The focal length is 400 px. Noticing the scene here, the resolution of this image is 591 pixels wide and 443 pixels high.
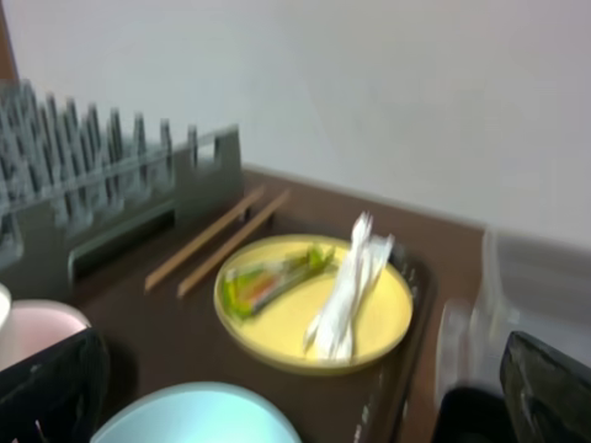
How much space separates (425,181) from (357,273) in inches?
10.45

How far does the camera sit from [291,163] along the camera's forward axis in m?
0.68

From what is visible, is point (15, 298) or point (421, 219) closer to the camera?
point (15, 298)

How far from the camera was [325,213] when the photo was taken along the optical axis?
580 mm

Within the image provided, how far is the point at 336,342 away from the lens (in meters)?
0.31

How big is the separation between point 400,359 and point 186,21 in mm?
625

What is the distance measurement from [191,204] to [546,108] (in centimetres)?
46.6

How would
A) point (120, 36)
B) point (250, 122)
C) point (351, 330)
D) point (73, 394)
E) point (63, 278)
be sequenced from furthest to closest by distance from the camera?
point (120, 36) → point (250, 122) → point (63, 278) → point (351, 330) → point (73, 394)

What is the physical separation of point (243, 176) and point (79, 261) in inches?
11.27

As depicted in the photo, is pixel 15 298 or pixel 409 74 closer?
pixel 15 298

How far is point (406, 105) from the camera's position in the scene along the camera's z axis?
1.848ft

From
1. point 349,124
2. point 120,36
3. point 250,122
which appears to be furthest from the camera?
point 120,36

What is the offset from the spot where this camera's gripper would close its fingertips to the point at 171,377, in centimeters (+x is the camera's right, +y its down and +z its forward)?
(-9.4, 8.4, 20.8)

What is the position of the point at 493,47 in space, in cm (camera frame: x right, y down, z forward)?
(24.7, -21.8, 49.3)

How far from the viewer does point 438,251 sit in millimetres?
504

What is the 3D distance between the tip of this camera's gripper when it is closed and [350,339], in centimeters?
23.9

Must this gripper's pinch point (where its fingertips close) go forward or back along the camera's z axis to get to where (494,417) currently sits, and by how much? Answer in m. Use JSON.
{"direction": "forward", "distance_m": 0.173}

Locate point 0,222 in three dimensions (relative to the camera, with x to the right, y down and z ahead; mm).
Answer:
(-236, 0, 319)

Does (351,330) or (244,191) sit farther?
(244,191)

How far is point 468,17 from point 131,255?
495mm

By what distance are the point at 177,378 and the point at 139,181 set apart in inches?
9.30

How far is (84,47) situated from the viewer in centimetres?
78.8

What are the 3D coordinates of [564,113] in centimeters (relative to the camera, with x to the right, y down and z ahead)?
(33.2, -13.3, 48.5)

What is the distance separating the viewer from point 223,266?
1.311ft

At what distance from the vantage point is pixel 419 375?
323 millimetres

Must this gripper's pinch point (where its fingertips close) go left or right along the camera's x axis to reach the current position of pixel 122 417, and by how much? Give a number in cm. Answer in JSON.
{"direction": "left", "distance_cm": 9.7}

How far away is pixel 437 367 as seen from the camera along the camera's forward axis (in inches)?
13.06
